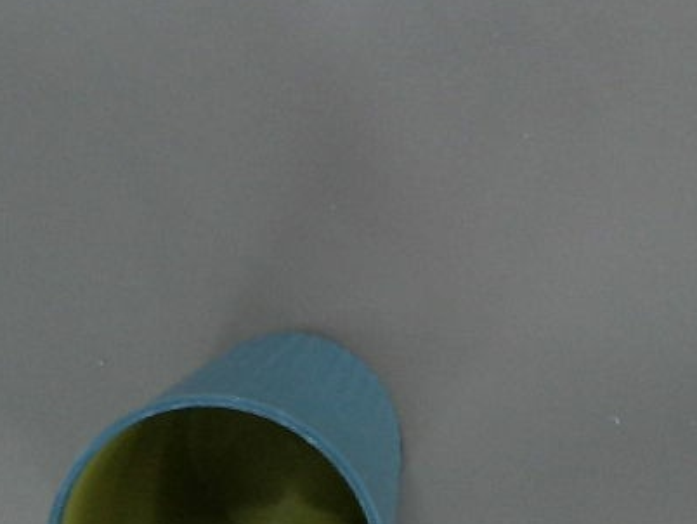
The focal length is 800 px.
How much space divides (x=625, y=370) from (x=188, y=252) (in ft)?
0.49

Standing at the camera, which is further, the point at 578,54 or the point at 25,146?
the point at 25,146

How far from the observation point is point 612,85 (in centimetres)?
25.1

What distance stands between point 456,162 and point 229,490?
0.442 feet

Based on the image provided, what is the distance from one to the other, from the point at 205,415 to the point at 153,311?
0.131ft

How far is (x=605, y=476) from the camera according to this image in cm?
26.4

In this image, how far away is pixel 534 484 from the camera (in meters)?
0.27

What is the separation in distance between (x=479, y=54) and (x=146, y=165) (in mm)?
116

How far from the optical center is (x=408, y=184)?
26.1 cm

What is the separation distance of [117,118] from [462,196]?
11.9 cm

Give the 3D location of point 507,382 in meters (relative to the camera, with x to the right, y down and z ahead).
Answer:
(0.052, 0.039, 0.264)

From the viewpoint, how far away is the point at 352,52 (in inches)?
10.18

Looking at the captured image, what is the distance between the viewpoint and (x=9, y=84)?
0.27m

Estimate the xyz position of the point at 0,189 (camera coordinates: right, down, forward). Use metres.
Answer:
(-0.121, -0.025, 0.276)

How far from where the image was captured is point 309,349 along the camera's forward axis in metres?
0.25

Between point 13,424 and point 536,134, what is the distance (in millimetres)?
207

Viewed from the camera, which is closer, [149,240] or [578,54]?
[578,54]

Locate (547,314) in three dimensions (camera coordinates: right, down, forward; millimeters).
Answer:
(64, 17, 261)

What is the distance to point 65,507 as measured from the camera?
189mm

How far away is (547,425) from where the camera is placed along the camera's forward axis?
0.867ft
